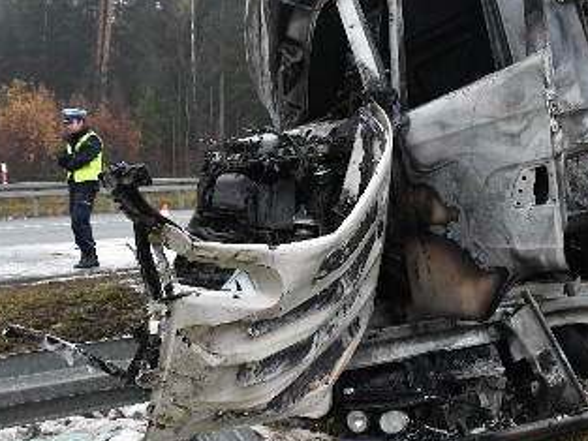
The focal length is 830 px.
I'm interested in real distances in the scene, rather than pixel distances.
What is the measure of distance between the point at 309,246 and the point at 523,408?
1.67 m

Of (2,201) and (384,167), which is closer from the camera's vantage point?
(384,167)

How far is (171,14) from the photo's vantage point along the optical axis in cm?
2937

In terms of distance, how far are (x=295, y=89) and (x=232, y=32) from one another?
24195 millimetres

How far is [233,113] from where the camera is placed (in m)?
28.3

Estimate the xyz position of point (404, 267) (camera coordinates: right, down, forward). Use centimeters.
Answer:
(48, 20, 356)

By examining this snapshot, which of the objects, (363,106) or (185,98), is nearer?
(363,106)

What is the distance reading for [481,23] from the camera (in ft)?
13.0

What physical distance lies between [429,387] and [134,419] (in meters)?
1.36

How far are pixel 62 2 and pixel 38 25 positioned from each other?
1288 mm

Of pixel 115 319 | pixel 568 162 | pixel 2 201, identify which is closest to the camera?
pixel 568 162

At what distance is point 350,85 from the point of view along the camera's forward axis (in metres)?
4.45

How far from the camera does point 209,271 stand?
10.2 feet

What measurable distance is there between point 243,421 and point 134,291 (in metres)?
4.57

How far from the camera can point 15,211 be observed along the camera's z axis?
16.2 meters

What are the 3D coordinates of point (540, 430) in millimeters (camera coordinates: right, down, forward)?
(1020, 874, 3353)

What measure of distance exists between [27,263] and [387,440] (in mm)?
6373

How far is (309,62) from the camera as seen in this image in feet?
15.0

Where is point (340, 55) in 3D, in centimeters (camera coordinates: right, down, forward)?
(26, -91, 455)

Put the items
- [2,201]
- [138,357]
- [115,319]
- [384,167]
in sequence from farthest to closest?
1. [2,201]
2. [115,319]
3. [384,167]
4. [138,357]

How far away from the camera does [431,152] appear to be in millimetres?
3382

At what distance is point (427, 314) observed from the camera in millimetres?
3528

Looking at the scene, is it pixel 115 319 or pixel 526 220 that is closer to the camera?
pixel 526 220
